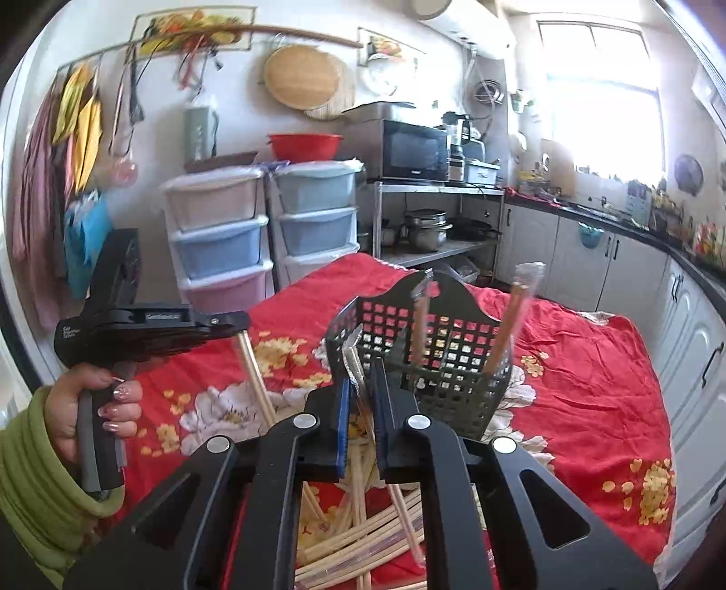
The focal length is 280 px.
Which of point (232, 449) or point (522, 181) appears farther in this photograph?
point (522, 181)

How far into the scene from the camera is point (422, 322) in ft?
0.622

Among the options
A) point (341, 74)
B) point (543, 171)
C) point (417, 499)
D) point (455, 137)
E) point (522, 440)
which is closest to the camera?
point (417, 499)

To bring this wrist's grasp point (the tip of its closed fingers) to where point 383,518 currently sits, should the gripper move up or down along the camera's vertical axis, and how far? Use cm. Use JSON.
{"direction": "down", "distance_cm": 14.3}

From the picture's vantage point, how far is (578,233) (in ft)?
4.226

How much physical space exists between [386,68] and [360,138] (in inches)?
23.35

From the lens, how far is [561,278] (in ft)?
4.854

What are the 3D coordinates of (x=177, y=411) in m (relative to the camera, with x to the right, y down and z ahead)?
(-0.233, 0.143, 0.277)

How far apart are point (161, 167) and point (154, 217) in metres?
0.204

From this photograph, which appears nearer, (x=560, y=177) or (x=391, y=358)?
(x=391, y=358)

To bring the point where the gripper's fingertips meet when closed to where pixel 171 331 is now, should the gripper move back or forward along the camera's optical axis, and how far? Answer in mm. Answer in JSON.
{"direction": "forward", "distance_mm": 36}

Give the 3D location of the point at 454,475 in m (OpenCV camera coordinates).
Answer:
(0.021, 0.039, 0.051)

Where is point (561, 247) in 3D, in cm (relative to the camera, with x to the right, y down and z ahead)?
(127.9, -33.0, 141.8)

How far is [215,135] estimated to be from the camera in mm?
864

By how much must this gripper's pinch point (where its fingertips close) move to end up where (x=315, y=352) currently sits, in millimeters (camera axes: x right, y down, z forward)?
(-67, 42, 272)

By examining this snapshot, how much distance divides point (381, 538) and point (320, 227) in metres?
0.941

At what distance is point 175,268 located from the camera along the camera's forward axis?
77.6 centimetres

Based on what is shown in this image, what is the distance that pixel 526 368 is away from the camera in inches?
13.52

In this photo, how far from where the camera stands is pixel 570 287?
4.722 ft

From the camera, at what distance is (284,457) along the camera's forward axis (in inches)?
2.37

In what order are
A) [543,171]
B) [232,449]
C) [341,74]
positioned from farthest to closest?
1. [543,171]
2. [341,74]
3. [232,449]

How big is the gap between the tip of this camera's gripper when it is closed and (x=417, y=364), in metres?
0.120

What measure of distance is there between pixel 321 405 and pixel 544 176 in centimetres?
232.3

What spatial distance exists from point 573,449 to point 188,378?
498 mm

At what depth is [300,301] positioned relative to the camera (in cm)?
54.9

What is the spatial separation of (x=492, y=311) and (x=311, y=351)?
342 millimetres

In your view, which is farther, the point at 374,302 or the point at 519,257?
the point at 519,257
